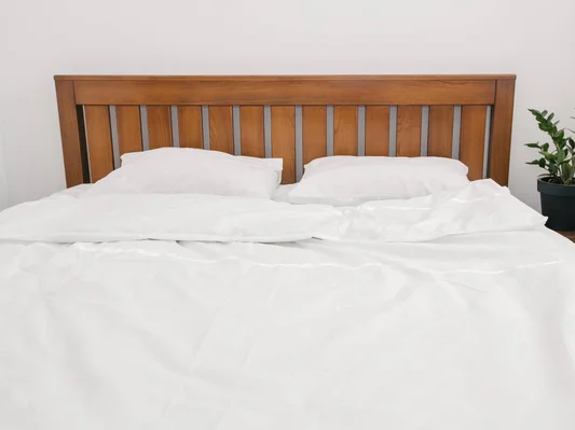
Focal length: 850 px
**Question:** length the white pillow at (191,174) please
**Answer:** The estimated length of the white pillow at (191,174) is 0.68 m.

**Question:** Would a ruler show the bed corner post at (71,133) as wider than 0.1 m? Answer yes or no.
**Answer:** no

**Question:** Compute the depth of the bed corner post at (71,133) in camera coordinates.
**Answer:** The estimated depth of the bed corner post at (71,133) from the camera is 3.19 m.

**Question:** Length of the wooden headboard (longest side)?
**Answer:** The estimate for the length of the wooden headboard is 1.67 m.

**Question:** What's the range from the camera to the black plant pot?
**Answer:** Along the camera's viewing axis, the black plant pot is 2.95 m out.

